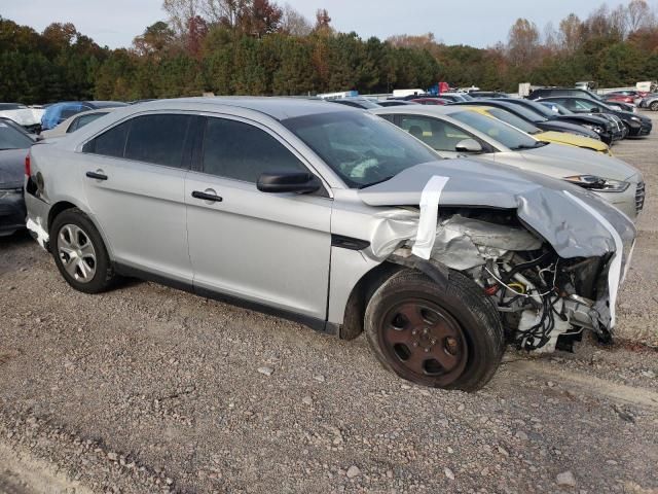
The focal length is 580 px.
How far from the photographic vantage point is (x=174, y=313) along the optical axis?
4598mm

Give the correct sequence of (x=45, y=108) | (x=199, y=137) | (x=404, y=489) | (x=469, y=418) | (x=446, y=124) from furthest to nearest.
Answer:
1. (x=45, y=108)
2. (x=446, y=124)
3. (x=199, y=137)
4. (x=469, y=418)
5. (x=404, y=489)

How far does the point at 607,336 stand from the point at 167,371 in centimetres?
267

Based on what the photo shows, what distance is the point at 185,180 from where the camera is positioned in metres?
4.06

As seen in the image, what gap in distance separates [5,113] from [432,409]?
22438 mm

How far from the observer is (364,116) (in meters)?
4.61

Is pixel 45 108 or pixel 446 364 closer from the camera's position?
pixel 446 364

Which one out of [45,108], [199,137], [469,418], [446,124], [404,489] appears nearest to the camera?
[404,489]

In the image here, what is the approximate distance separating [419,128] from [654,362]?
4.38 metres

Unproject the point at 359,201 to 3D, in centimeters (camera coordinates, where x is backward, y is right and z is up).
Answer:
(-346, 18, 27)

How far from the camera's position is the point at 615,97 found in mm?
38812

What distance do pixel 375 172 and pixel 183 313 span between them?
76.2 inches

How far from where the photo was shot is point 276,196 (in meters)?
3.68

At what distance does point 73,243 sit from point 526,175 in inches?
144

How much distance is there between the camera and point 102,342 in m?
4.12

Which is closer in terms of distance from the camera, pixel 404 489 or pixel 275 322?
pixel 404 489

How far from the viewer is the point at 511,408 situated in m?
3.26

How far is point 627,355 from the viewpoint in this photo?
3.86m

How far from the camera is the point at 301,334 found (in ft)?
13.8

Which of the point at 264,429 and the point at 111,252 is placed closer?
the point at 264,429

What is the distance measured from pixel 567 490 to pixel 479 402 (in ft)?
2.48

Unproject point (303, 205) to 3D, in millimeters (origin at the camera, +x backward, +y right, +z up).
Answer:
(-3576, -156, 257)

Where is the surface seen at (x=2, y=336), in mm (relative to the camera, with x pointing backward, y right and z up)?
(-4242, -2394, -652)
